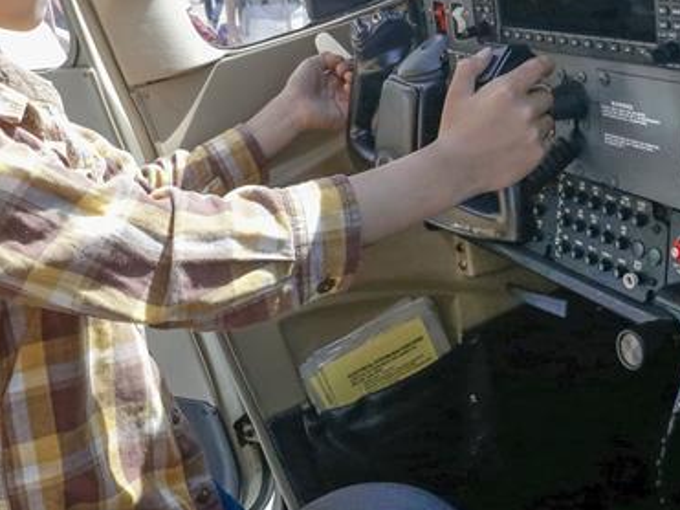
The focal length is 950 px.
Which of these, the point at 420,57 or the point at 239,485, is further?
the point at 239,485

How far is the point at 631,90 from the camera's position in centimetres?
141

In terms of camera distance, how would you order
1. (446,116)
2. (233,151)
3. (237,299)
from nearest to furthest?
(237,299) → (446,116) → (233,151)

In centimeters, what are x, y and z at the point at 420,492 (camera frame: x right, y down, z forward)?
(8, 23, 94)

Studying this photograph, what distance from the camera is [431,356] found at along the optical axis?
2118 millimetres

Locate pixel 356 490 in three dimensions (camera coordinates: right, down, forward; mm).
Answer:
(17, 226, 930)

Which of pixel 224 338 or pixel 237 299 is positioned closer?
pixel 237 299

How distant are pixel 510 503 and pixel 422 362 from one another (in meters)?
0.35

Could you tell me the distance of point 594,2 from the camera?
1443 millimetres

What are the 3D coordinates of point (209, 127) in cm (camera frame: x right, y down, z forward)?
(-27, -27, 198)

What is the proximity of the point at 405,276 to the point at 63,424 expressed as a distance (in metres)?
1.20

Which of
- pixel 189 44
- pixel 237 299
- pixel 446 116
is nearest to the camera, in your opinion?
pixel 237 299

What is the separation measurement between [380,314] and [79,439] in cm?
119

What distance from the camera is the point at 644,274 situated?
56.4 inches

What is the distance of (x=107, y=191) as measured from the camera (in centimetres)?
87

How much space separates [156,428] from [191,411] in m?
0.83

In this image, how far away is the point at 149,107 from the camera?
6.58ft

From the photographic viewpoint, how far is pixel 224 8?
14.5ft

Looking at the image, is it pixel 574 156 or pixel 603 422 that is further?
pixel 603 422

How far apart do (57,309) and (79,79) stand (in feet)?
4.07

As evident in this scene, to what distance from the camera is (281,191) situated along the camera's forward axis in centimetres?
99

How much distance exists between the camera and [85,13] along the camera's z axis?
195 centimetres

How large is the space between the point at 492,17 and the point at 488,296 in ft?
2.23
